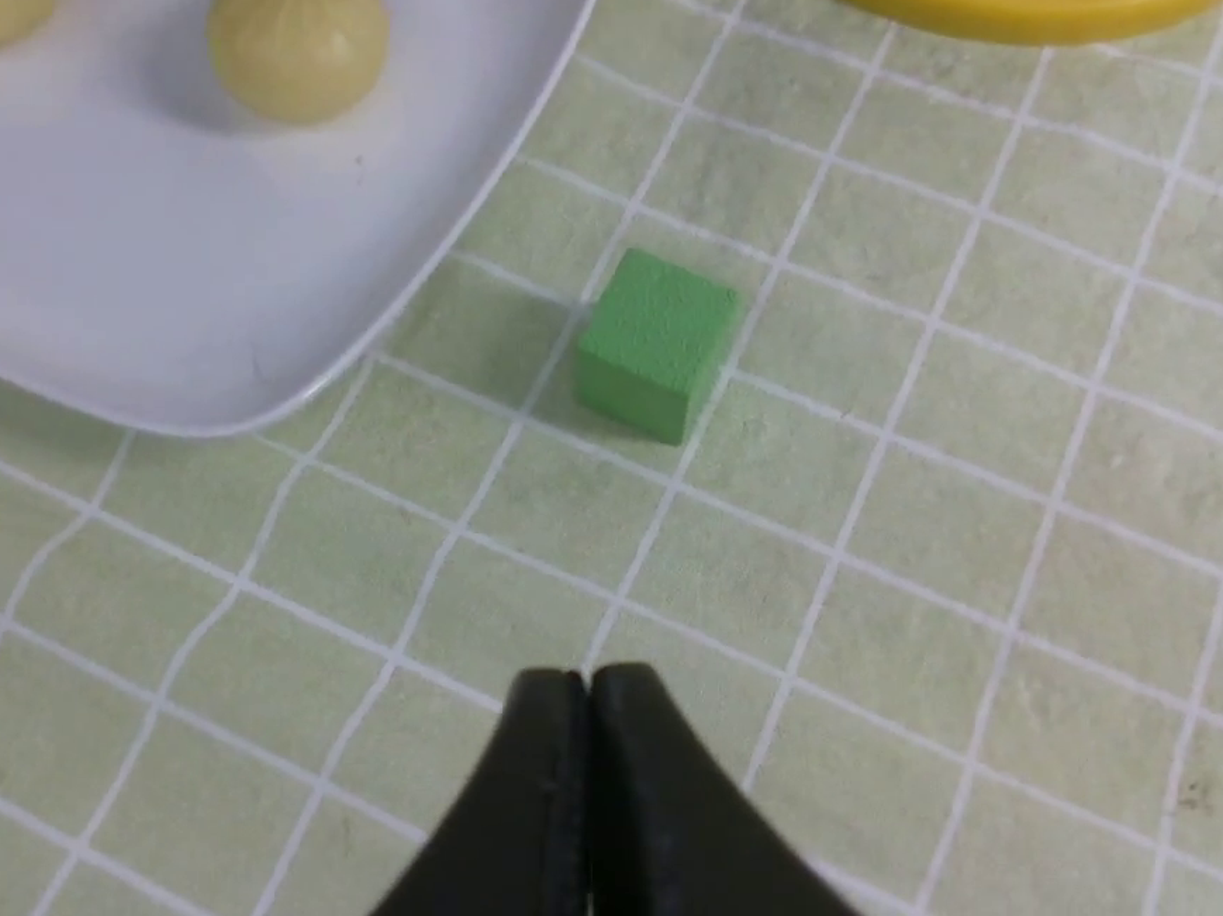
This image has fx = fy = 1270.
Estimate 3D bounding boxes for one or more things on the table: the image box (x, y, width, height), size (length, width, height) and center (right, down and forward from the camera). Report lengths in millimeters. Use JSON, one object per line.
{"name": "green cube", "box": [576, 249, 166, 196], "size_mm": [38, 36, 35], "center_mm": [12, -27, 358]}

